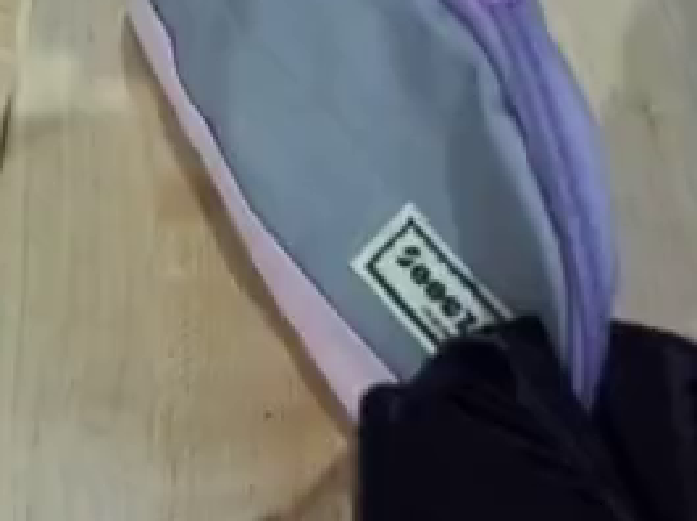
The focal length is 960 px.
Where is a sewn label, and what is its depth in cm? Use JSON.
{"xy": [424, 282], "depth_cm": 20.5}
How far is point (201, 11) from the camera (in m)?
0.23
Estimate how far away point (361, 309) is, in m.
0.21
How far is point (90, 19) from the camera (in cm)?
30.8
